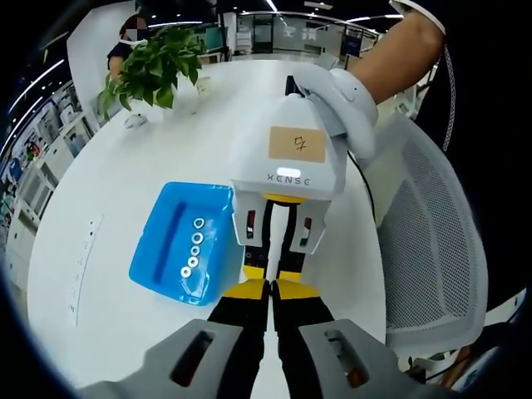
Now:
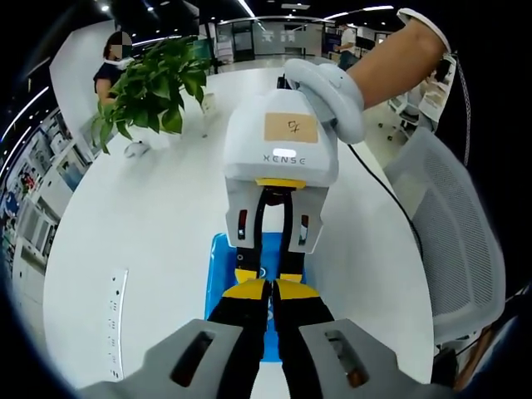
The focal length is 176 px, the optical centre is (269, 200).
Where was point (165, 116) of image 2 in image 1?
[159, 92]
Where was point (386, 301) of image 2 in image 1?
[324, 286]
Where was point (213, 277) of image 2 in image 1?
[154, 217]
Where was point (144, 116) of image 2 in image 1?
[140, 91]
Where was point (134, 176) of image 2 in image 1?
[128, 143]
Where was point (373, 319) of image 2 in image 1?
hidden
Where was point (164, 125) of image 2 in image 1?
[157, 100]
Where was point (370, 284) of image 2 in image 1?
[307, 262]
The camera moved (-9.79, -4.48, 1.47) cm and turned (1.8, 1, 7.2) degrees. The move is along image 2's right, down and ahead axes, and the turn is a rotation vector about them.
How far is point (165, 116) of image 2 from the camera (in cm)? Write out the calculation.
In image 1: (159, 92)
Lens distortion: too large to triangulate
Depth ≈ 35.9 cm
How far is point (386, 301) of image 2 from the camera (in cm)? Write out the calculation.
In image 1: (324, 286)
Lens distortion: too large to triangulate
Depth ≈ 20.0 cm
